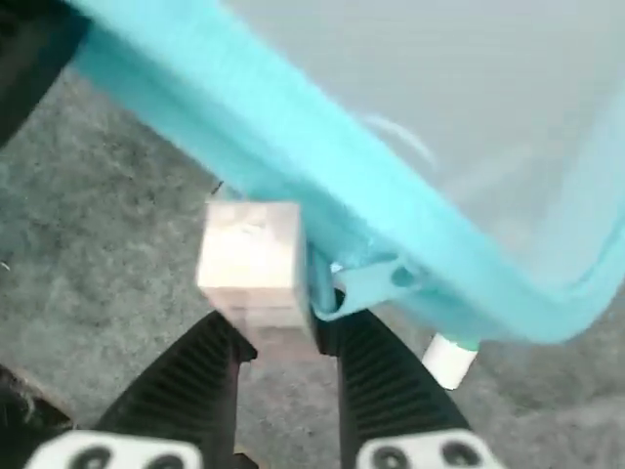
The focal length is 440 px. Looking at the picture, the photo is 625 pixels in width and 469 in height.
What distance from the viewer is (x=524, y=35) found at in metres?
0.174

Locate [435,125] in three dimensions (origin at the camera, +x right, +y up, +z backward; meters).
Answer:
(0.047, 0.045, -0.183)

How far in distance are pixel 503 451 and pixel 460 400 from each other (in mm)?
42

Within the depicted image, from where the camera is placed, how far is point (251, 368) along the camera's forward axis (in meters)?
0.219

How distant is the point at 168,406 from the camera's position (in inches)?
3.37

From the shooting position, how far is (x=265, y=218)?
0.342 feet

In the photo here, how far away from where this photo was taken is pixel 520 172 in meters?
0.190

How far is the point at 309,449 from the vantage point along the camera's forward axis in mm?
234

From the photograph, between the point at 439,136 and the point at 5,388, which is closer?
the point at 439,136

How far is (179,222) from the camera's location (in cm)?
19.5

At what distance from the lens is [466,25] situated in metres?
0.172

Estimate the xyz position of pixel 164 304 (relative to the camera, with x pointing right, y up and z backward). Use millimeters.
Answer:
(-74, -33, -208)

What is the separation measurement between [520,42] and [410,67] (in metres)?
0.044

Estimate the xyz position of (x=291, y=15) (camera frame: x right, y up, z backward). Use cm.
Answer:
(-1.1, 8.4, -17.0)

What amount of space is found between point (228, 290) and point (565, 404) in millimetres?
210

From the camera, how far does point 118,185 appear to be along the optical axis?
19.0cm

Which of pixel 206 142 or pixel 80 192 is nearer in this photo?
pixel 206 142

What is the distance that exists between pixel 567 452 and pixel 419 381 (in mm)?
202

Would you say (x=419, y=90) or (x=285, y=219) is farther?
(x=419, y=90)

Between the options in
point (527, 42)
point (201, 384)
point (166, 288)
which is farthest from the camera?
point (166, 288)

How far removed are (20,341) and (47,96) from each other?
0.386 feet

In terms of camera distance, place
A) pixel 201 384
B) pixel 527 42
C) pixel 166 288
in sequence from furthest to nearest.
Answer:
1. pixel 166 288
2. pixel 527 42
3. pixel 201 384

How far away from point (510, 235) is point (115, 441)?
17.4 cm
